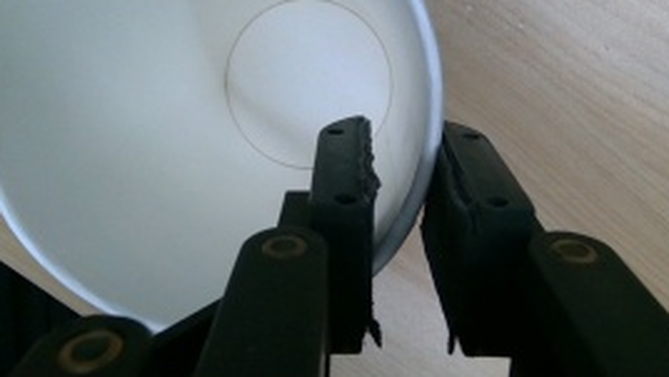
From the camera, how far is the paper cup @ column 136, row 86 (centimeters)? 16cm
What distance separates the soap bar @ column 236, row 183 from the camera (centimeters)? no soap bar in view
